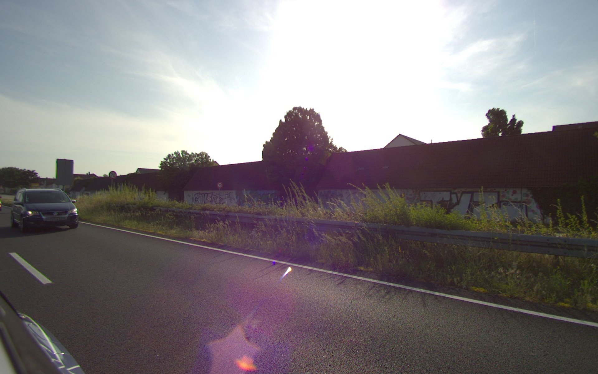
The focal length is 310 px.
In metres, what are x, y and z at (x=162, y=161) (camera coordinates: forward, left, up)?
(55.93, 23.67, 4.34)

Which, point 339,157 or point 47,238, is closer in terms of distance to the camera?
point 47,238

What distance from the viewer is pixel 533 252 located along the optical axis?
5.47 m

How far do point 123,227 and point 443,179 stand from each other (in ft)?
75.0

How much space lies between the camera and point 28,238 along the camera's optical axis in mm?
10359

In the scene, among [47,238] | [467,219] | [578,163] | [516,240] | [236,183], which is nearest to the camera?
[516,240]

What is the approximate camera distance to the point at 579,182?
1921 centimetres

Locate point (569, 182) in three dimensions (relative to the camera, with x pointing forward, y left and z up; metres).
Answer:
(19.72, -17.46, 0.19)

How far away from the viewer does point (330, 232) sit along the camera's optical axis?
8.23 meters

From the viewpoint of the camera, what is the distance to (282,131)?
33.5 metres

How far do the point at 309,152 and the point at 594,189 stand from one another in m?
22.0

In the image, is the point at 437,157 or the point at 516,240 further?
the point at 437,157

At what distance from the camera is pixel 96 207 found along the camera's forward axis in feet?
65.7

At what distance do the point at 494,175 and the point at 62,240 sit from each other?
25780 millimetres

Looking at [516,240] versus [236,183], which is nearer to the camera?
[516,240]

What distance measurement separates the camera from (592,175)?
1917 cm

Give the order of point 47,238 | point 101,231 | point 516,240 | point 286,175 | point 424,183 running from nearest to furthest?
point 516,240 → point 47,238 → point 101,231 → point 424,183 → point 286,175

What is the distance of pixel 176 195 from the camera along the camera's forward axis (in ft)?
195

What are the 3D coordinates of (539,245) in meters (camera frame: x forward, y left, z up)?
(5.28, -4.17, -0.99)

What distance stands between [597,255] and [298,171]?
90.6 feet

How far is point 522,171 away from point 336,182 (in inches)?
624

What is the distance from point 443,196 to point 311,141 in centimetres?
1439

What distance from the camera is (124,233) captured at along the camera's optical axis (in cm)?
1120
